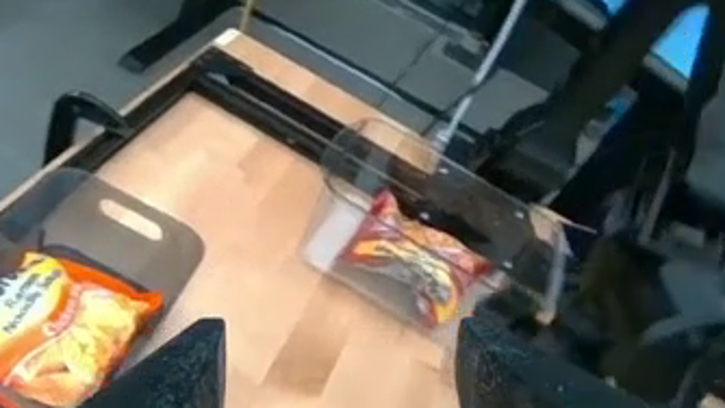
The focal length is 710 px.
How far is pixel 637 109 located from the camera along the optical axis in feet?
3.849

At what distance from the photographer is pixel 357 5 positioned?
130.60 inches

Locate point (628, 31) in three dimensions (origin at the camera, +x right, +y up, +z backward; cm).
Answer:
(22.9, 15.0, -65.0)

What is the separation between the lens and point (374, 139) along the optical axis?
29.79 inches

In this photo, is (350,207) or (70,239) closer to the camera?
(70,239)

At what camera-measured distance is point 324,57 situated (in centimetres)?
282.2

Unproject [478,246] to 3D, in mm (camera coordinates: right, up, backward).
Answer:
(123, -47, -788)

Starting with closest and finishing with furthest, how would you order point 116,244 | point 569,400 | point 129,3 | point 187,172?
1. point 569,400
2. point 116,244
3. point 187,172
4. point 129,3

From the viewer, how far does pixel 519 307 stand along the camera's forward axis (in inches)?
23.05

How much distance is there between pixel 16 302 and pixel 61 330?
37 mm

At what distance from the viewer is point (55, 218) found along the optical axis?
567mm

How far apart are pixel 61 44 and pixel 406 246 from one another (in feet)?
6.063

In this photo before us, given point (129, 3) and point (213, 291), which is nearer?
point (213, 291)

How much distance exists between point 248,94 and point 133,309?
0.386 metres

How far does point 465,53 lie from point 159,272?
118.66 inches

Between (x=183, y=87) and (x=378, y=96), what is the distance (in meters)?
2.014

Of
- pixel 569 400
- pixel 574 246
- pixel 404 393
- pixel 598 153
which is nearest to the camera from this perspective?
pixel 569 400

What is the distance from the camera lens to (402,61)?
3.099 metres

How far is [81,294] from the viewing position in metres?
0.509

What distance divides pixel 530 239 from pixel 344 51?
2276 mm

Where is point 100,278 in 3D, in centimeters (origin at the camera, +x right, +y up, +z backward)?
(-20.8, -5.9, -53.6)

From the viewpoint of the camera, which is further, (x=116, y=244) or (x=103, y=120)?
(x=103, y=120)

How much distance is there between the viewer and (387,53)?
3091 millimetres
